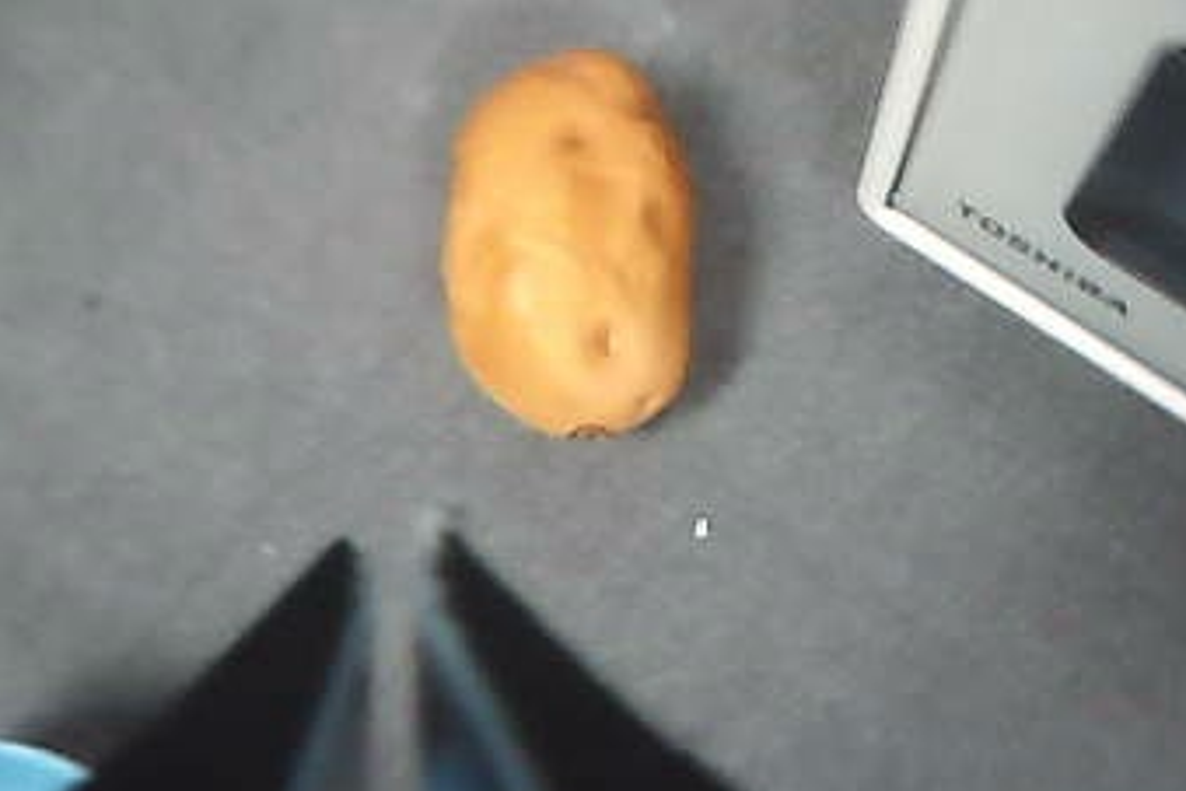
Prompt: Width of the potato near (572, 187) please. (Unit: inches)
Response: Best guess: 2.2in.

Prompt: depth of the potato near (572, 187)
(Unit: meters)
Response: Roughly 0.356m.

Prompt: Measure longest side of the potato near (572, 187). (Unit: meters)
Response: Looks like 0.089m.

